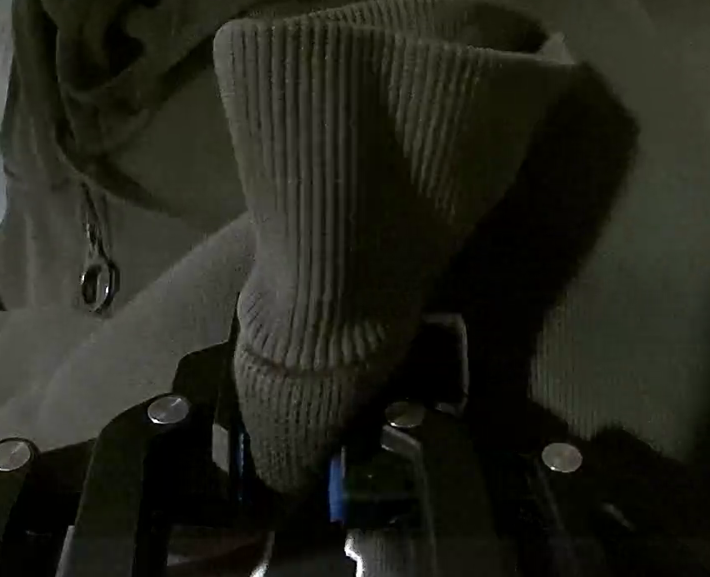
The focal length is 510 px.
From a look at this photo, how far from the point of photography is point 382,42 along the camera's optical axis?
0.068 metres

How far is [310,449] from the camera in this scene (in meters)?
0.088

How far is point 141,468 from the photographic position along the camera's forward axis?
0.229 ft

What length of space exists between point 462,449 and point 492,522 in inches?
0.65

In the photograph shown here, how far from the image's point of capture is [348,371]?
0.280ft

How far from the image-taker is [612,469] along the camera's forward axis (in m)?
0.074

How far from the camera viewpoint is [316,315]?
0.273 feet

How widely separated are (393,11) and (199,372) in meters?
0.082

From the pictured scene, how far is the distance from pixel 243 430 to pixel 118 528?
1.30 inches

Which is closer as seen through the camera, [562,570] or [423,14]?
[562,570]

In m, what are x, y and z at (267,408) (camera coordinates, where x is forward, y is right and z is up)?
(0.086, -0.014, -0.021)

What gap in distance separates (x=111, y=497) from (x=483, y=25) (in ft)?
0.363

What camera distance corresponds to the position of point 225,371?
3.81 inches

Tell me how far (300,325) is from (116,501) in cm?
4.0

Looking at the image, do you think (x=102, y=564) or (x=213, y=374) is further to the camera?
(x=213, y=374)

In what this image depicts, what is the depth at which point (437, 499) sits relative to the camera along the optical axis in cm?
7.0

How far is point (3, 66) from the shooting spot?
45.9 cm

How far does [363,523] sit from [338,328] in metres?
0.033

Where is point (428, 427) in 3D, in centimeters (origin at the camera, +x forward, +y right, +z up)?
(8.6, 1.3, -2.4)

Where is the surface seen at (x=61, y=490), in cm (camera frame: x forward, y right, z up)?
(6.8, -4.4, -3.4)

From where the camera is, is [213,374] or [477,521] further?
[213,374]
